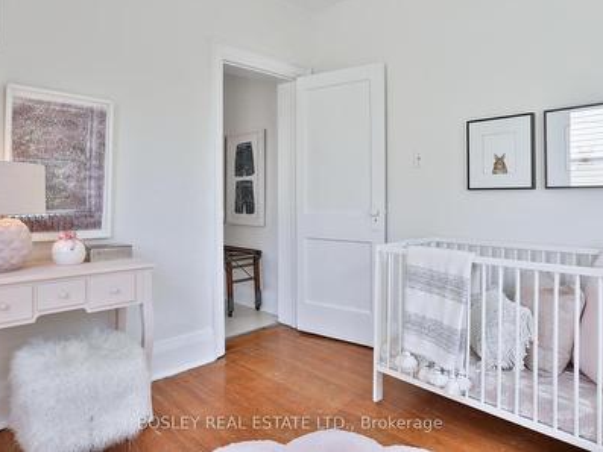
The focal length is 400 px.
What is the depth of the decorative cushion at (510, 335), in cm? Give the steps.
Edge pixels: (496, 288), (496, 367)
Physical span ≈ 34.9 cm
Span in pixels = 367 − 288 = 79 px
Distance = focal length × physical span / span in pixels = 400 × 34.9 / 79 = 176.7 cm
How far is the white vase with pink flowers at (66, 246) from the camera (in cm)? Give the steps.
Edge pixels: (51, 249), (86, 249)
Physical span ≈ 16.3 cm
Span in pixels = 86 − 51 = 35 px
Distance = focal length × physical span / span in pixels = 400 × 16.3 / 35 = 186.3 cm
